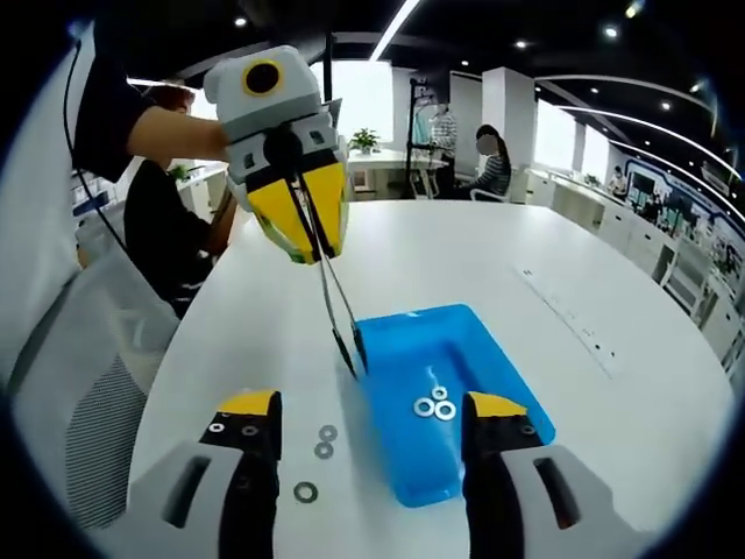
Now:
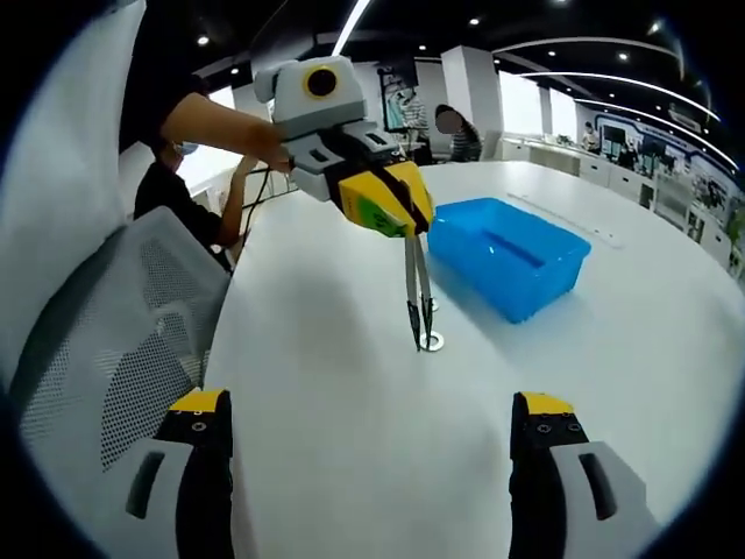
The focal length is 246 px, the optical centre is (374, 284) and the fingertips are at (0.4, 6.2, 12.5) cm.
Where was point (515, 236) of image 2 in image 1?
[476, 365]
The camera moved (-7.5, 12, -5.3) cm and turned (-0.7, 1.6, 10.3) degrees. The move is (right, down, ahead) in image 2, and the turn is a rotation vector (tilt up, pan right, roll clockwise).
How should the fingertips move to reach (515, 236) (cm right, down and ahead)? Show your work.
Same point in image 1: (476, 365)
Lens distortion: too large to triangulate
Depth by eye ≈ 27.8 cm
Right of the camera ≈ 18.3 cm
Down from the camera ≈ -6.1 cm
Offset = (right, down, depth) - fingertips = (18.3, -6.1, 27.8) - (0.4, 6.2, 12.5) = (17.9, -12.3, 15.3) cm
Would closing now pinch that exact spot? no
